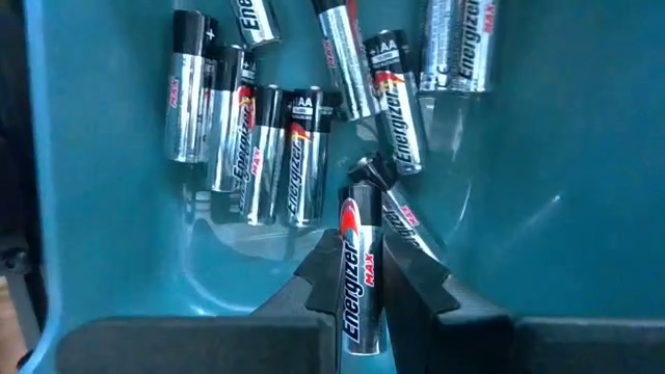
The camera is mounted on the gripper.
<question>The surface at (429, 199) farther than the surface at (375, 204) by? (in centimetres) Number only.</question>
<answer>4</answer>
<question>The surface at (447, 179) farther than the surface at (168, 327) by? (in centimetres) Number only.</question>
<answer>10</answer>
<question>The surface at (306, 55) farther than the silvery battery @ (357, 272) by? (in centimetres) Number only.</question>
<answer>3</answer>
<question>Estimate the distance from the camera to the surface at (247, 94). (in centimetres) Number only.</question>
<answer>12</answer>
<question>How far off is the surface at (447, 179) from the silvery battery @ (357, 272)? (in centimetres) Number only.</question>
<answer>6</answer>
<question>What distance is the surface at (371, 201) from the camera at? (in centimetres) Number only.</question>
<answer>10</answer>
